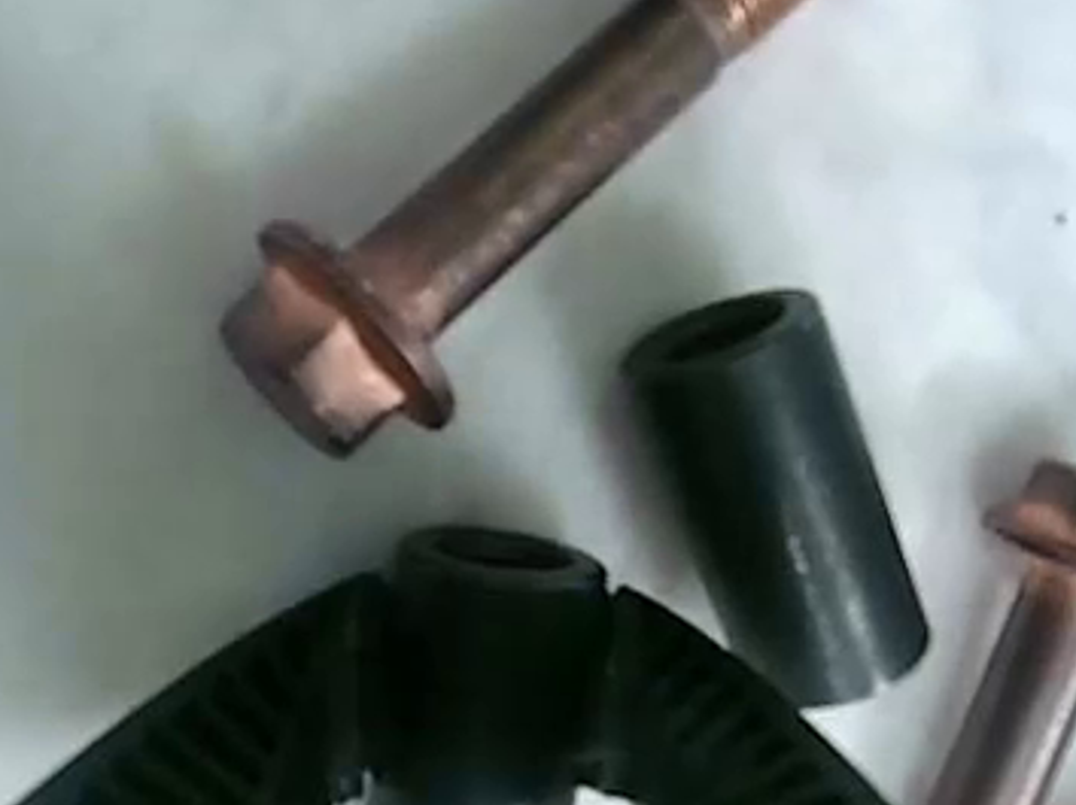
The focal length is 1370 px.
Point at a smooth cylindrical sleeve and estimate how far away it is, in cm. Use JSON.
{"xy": [487, 730], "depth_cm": 11.7}
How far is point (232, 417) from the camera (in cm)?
12.1
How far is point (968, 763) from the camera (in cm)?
14.5
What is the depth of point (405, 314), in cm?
11.3
